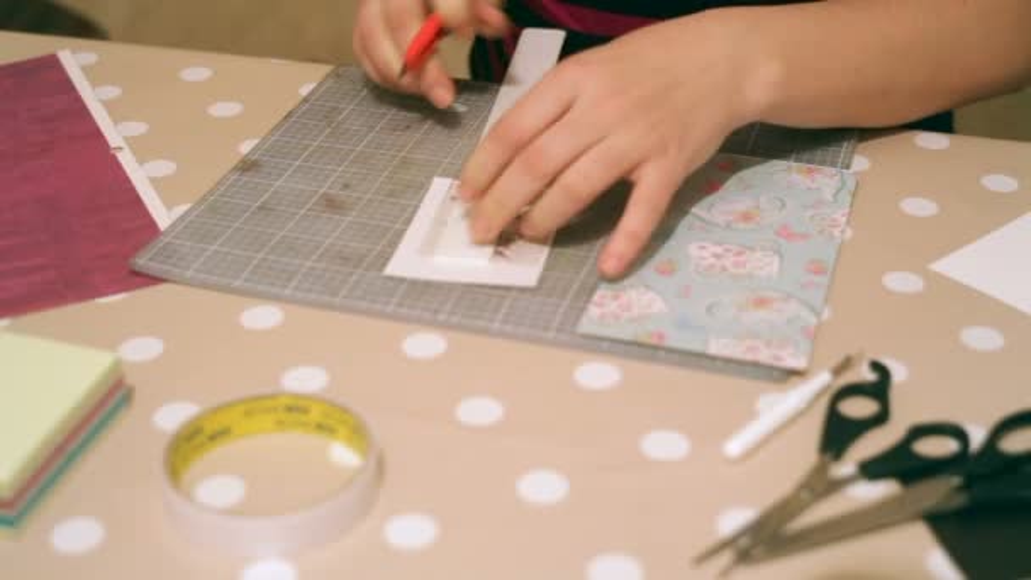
Next: overall length of the gray cutting mat. Answer in mm.
Answer: 346
Jaw opening for the blue floral fabric piece in mm?
Answer: 103
Is the width of the clear tape roll at (275, 524) above 60 millimetres? Yes or no?
Answer: Yes.
20 millimetres: is the white pen wider than that? Yes or no?
Answer: No.
